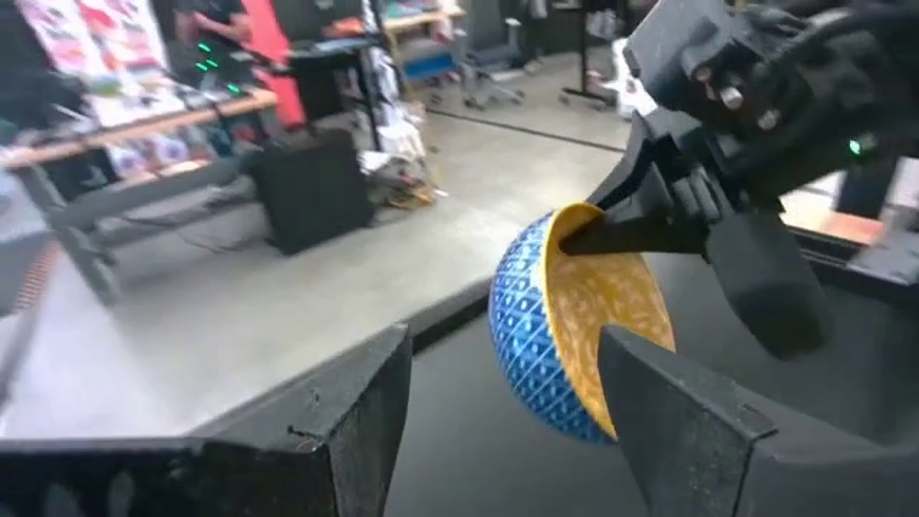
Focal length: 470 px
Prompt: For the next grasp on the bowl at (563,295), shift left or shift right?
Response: right

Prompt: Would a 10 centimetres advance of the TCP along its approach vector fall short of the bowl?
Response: yes

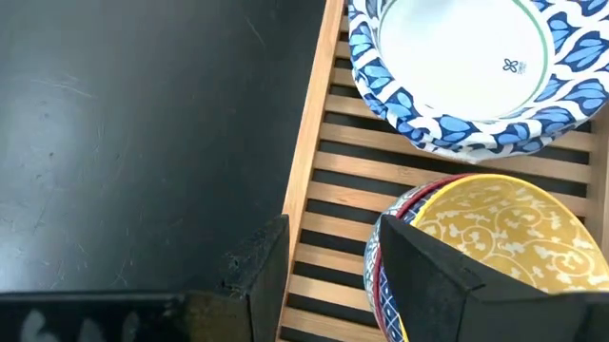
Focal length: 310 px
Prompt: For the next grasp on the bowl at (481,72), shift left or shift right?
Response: right

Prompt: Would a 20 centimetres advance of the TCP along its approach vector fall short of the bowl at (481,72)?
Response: no

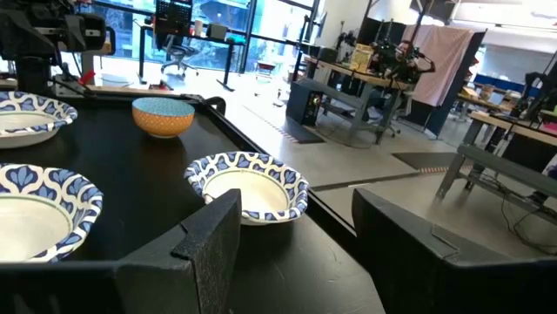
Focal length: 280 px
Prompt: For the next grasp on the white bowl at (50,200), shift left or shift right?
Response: left

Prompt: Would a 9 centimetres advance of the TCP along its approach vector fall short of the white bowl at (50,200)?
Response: yes

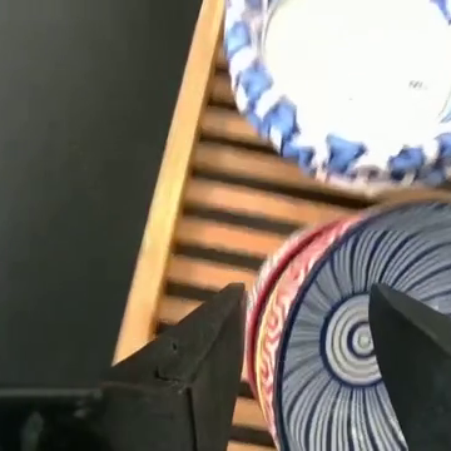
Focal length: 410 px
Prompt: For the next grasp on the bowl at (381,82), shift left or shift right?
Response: right

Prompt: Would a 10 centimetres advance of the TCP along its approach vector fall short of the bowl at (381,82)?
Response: yes

